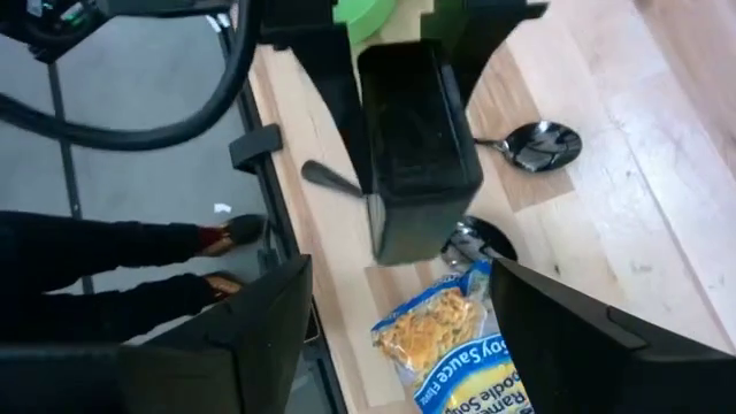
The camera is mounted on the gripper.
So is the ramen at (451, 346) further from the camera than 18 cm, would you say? Yes.
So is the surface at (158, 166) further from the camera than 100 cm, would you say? Yes.
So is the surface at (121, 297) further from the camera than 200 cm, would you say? No.
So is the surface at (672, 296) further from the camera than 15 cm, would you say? Yes.
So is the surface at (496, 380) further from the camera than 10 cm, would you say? Yes.
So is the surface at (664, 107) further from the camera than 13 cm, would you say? Yes.
